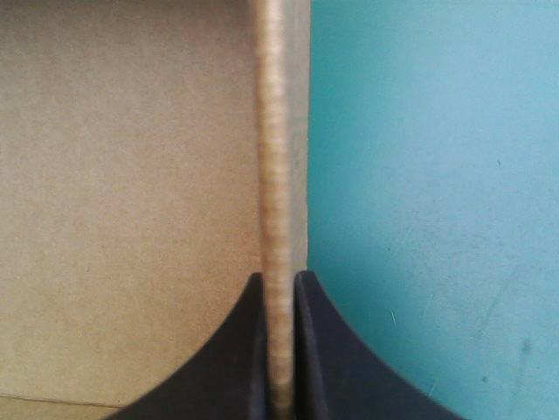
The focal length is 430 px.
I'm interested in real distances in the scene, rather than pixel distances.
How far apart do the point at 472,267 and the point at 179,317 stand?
26.5cm

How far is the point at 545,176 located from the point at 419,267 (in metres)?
0.125

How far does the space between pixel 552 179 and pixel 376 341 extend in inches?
7.57

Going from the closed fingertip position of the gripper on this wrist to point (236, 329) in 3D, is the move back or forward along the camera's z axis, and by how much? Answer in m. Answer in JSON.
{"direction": "back", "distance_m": 0.035}

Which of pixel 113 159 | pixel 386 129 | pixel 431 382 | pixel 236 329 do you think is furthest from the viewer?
pixel 386 129

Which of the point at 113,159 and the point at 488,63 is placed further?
the point at 488,63

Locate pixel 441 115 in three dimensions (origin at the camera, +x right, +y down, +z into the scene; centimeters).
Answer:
(15.0, -6.8, 39.8)

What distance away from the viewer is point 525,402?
30.8 cm

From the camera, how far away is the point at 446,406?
0.323 meters

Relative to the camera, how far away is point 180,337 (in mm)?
171

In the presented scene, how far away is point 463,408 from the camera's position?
0.319 metres

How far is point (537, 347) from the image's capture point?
31.7 cm

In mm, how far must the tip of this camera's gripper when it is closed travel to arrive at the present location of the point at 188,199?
61

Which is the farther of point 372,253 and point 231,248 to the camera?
point 372,253

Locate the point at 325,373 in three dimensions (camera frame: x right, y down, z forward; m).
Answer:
(0.008, 0.031, 0.073)

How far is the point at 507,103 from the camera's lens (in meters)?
0.382

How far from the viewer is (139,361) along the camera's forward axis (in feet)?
0.566

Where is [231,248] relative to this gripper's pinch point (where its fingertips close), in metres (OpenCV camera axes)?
(-0.019, -0.010, 0.040)

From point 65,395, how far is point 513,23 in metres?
0.448

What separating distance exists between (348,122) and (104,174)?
0.994 feet

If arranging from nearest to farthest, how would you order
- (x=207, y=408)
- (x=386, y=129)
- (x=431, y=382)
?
(x=207, y=408)
(x=431, y=382)
(x=386, y=129)

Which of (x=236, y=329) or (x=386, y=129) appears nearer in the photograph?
(x=236, y=329)

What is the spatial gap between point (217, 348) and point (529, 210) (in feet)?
1.125

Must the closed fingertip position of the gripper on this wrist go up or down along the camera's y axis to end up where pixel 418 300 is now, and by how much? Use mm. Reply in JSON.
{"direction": "down", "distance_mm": 58}

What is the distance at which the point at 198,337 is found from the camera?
0.170 meters

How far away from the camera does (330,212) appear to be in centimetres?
40.2

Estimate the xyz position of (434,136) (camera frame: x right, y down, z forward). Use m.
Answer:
(0.142, -0.048, 0.394)
